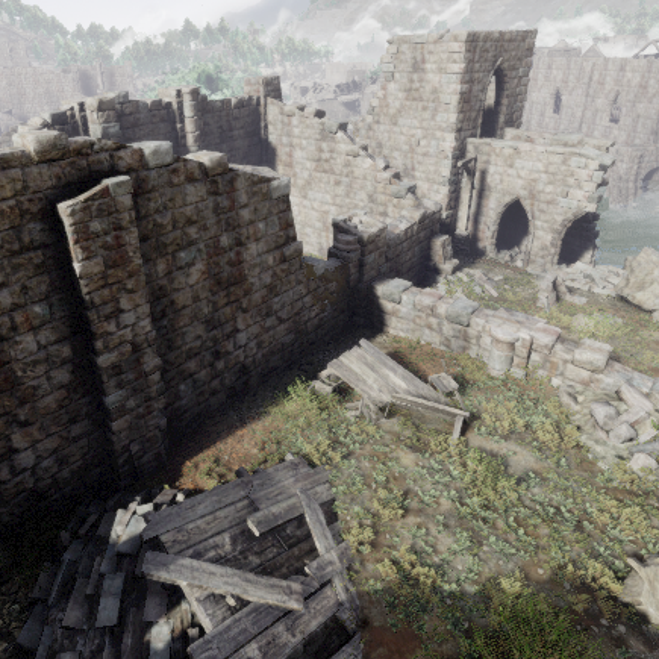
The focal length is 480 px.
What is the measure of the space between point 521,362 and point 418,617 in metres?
7.80

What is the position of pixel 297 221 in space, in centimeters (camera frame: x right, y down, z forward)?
(-168, -553, 2410)

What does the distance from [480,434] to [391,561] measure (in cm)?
423

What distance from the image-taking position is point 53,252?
316 inches

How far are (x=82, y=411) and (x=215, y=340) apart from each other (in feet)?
11.8

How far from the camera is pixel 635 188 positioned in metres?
44.5

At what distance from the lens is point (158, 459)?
37.0ft

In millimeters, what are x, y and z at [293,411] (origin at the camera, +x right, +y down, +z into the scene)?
(-1018, 2065, 12962)

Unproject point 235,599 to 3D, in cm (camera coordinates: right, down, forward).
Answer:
(-146, 399, 766)

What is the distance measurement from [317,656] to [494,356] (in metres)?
9.13

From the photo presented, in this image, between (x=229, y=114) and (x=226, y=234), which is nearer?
(x=226, y=234)

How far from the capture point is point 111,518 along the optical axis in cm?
959

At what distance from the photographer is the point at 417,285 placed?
20411 mm

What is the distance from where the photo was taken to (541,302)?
60.4 feet

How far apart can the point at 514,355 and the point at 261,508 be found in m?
8.44

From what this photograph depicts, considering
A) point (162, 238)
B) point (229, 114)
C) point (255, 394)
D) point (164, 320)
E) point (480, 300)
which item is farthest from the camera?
point (229, 114)

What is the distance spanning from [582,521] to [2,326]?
1121 cm

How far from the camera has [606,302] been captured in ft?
61.9

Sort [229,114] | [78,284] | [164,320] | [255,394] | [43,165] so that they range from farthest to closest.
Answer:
[229,114], [255,394], [164,320], [78,284], [43,165]

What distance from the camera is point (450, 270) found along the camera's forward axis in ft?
66.4

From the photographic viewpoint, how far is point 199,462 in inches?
457

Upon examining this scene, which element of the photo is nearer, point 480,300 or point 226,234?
point 226,234

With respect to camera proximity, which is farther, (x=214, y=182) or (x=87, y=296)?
(x=214, y=182)
